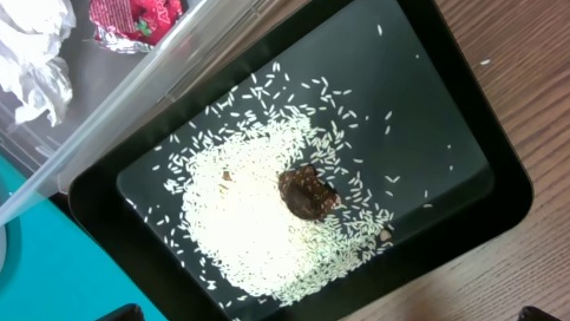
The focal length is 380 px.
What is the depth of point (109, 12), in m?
0.231
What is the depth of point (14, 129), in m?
0.281
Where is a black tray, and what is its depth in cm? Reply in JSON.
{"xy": [479, 198], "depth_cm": 28.4}
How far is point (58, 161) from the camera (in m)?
0.185
